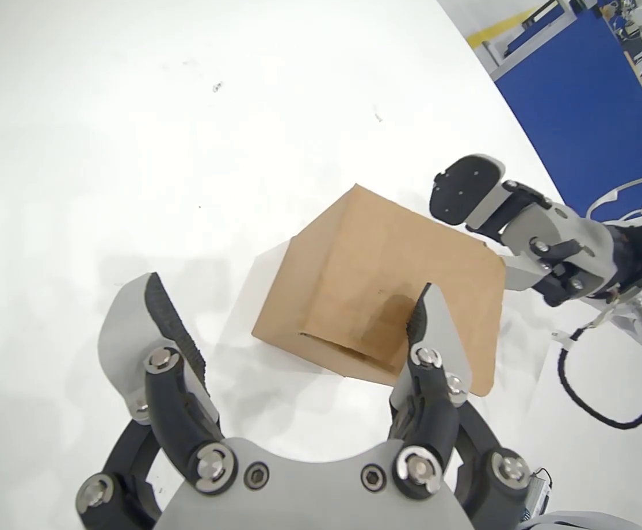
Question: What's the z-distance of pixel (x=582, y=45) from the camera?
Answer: 26.5 inches, roughly.

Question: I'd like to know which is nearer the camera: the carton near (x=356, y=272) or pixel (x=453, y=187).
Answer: The carton near (x=356, y=272) is the nearer one.

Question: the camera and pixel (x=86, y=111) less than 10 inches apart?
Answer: yes

